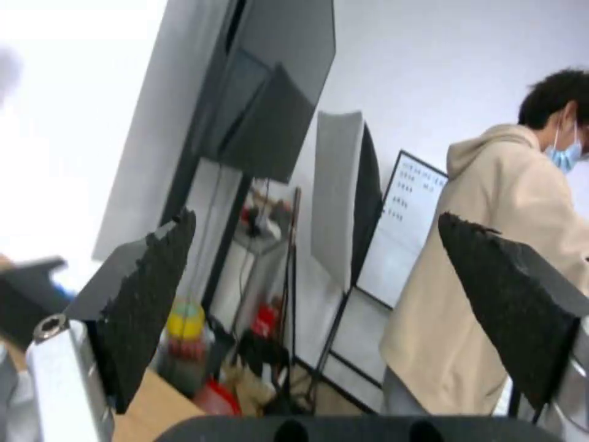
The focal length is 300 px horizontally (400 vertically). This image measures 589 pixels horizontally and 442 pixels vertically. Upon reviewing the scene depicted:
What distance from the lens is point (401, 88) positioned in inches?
105.55

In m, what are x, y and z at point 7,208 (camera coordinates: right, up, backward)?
(-0.725, 0.035, -0.740)

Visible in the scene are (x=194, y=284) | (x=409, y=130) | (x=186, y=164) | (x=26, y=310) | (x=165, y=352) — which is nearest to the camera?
(x=26, y=310)

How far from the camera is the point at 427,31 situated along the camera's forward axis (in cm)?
263.4

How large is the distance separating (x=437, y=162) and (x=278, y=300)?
5.890 ft

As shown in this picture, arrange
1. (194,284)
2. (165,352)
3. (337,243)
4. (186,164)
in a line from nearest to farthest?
(186,164)
(165,352)
(194,284)
(337,243)

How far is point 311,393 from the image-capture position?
2.179 m

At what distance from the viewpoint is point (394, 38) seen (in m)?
2.696

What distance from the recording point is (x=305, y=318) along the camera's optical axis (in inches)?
121.42

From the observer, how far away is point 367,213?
1653 millimetres

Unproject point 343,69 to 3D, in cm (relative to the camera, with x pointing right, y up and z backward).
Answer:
(43.5, 110.8, -279.4)

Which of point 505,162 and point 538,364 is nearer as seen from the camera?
point 538,364

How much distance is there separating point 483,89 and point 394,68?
2.464ft

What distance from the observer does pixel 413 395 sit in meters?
0.942

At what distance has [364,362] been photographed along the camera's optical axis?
2865mm

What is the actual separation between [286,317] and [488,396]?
7.299 feet

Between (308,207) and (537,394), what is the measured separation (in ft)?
9.609

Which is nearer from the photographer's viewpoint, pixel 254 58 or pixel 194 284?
pixel 254 58

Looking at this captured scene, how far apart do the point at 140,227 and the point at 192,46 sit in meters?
0.406

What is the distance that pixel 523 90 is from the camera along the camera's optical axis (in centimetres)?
241.7

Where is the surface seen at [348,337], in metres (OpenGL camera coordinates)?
(0.499, -0.808, -2.888)

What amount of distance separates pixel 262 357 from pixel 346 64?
2.080 meters

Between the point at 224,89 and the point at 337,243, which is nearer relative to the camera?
the point at 224,89
